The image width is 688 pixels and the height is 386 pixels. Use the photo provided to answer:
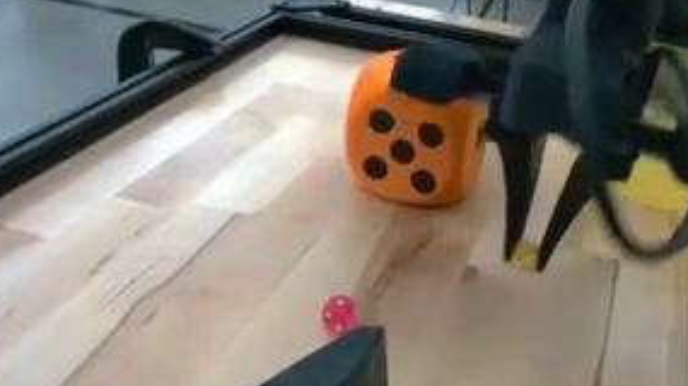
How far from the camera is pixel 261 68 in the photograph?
71.9 centimetres

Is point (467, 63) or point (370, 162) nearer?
point (467, 63)

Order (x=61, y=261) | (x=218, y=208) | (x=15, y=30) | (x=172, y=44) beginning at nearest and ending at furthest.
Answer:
(x=61, y=261) → (x=218, y=208) → (x=172, y=44) → (x=15, y=30)

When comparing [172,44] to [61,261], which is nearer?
[61,261]

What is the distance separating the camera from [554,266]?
455 millimetres

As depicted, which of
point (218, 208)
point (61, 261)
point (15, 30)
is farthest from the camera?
point (15, 30)

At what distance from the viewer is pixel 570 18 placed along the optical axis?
0.314 m

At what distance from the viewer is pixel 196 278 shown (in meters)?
0.438

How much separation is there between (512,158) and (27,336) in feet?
0.817

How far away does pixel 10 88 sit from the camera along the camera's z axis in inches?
112.09

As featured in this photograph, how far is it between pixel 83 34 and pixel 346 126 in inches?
120.42

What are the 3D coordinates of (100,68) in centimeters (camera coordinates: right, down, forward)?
(-85.6, -44.6, 304.6)

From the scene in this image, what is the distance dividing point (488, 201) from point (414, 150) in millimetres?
67

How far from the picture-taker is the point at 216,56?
0.702 m

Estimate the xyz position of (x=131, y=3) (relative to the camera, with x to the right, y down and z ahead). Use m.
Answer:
(-0.915, -0.839, 3.731)

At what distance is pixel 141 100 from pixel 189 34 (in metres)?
0.091

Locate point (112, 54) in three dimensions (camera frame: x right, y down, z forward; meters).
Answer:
(-0.848, -0.520, 3.172)

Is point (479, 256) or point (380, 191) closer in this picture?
point (479, 256)

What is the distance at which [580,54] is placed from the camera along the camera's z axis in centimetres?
31.6

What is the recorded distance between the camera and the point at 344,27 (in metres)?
0.782

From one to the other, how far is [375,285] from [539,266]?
92 mm

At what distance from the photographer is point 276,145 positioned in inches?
22.96

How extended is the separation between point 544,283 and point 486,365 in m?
0.084
